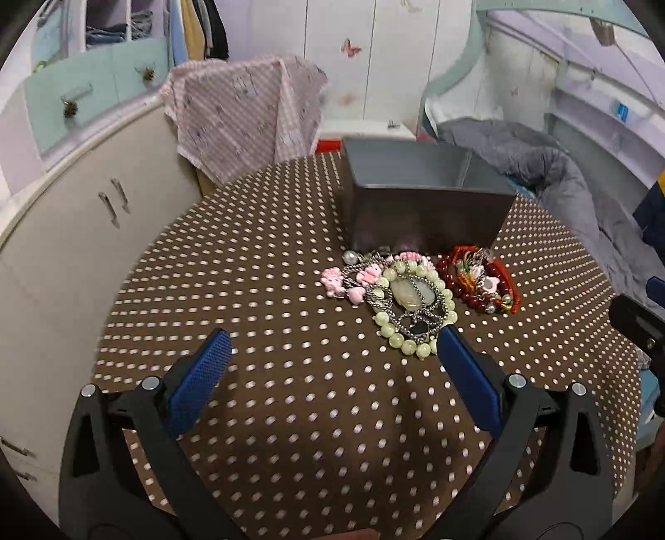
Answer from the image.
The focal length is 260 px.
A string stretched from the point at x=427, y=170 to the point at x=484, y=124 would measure 1.468 meters.
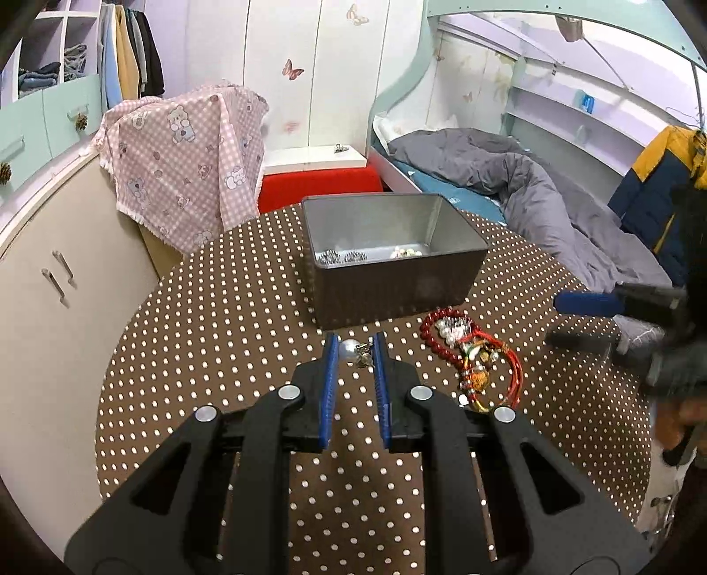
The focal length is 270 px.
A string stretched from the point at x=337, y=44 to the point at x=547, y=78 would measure 1.485 meters.
